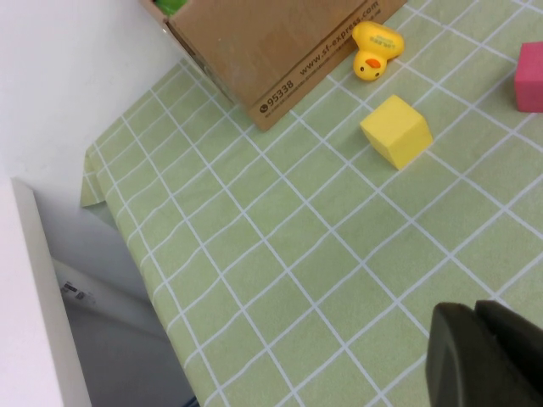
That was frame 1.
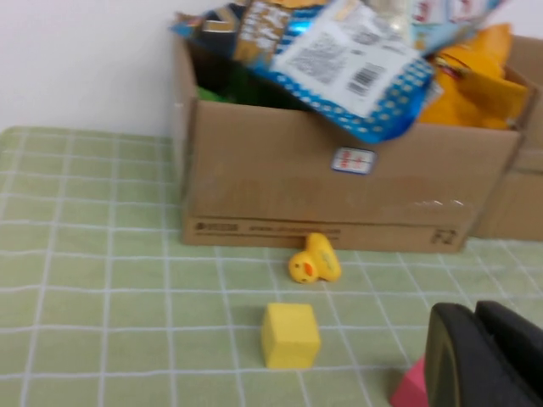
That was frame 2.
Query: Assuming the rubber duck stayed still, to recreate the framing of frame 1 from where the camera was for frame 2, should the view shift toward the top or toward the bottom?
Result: toward the bottom
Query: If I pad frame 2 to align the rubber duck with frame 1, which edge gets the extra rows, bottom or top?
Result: bottom
